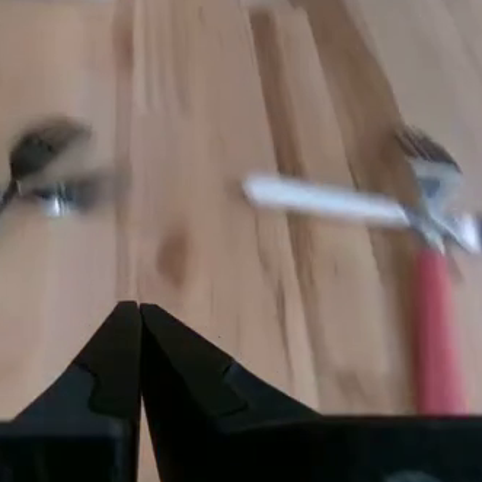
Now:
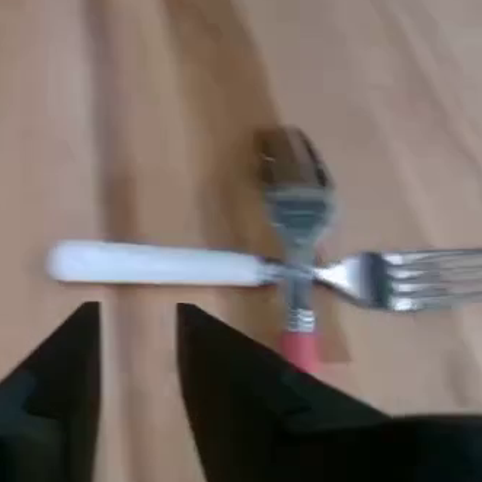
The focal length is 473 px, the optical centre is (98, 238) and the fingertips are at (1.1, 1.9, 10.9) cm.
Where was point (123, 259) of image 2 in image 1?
[302, 192]
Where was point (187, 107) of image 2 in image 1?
[334, 103]
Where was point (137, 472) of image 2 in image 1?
[315, 336]
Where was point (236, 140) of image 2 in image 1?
[372, 131]
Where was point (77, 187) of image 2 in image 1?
[257, 143]
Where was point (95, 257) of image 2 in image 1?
[278, 191]
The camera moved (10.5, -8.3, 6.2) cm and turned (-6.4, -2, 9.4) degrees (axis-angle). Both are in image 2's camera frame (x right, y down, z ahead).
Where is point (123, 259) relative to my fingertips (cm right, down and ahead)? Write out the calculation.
Match in image 1: (302, 192)
Lens distortion: small
With the camera's turn undone = (302, 192) rotated by (6.4, 2, -9.4) degrees = (311, 101)
Shift in x = 311 - 123 = 188 px
Pixels from centre = 311 - 98 = 213 px
Depth = (focal length * move right - pixels from centre * move ahead) / shift = (473 * 10.5 - 213 * 6.2) / 188 = (4966.5 - 1320.6) / 188 = 3645.9 / 188 = 19.4 cm
Right of the camera = (x - centre x) * depth / focal length = (123 - 98) * 19.4 / 473 = 1.0 cm
Down from the camera = (y - centre y) * depth / focal length = (259 - 238) * 19.4 / 473 = 0.9 cm
Offset = (right, down, depth) - fingertips = (1.0, 0.9, 19.4) - (1.1, 1.9, 10.9) = (-0.1, -1.0, 8.5) cm
Between the fingers? no
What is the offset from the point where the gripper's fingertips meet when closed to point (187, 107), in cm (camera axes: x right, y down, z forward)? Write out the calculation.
Match in image 1: (334, 103)
Lens distortion: small
With the camera's turn undone = (334, 103) rotated by (6.4, 2, -9.4) degrees = (335, 0)
Shift in x = 335 - 187 = 148 px
Pixels from centre = 335 - 98 = 237 px
Depth = (focal length * move right - pixels from centre * move ahead) / shift = (473 * 10.5 - 237 * 6.2) / 148 = (4966.5 - 1469.4) / 148 = 3497.1 / 148 = 23.6 cm
Right of the camera = (x - centre x) * depth / focal length = (187 - 98) * 23.6 / 473 = 4.4 cm
Down from the camera = (y - centre y) * depth / focal length = (107 - 238) * 23.6 / 473 = -6.5 cm
Offset = (right, down, depth) - fingertips = (4.4, -6.5, 23.6) - (1.1, 1.9, 10.9) = (3.3, -8.4, 12.7) cm
Between the fingers? no
